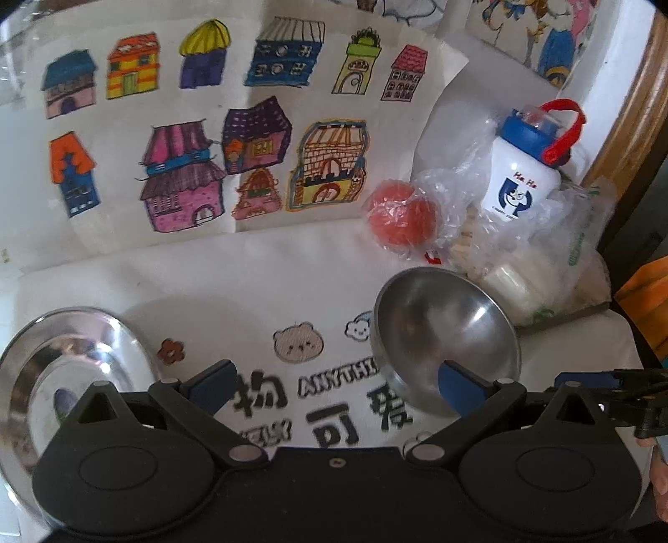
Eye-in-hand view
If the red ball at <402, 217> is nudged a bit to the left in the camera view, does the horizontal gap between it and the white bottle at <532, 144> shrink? no
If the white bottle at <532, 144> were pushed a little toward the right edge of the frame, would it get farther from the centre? yes
